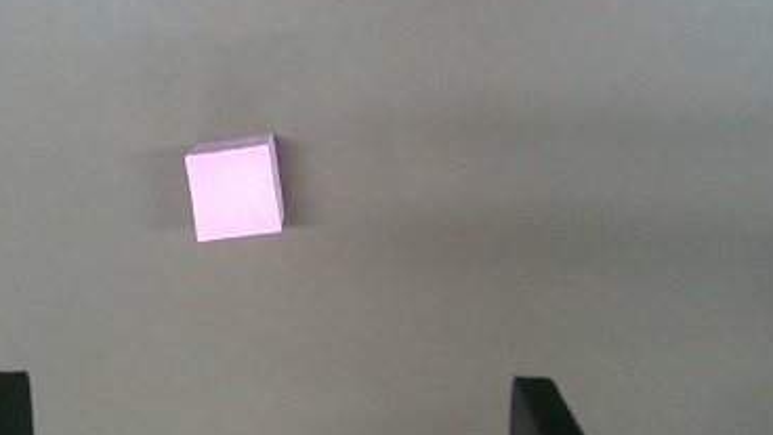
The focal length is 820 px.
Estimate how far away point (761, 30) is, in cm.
61.9
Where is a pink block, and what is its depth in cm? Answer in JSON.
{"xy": [234, 175], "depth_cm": 56.7}
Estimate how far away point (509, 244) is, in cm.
63.4
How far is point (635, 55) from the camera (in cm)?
62.0
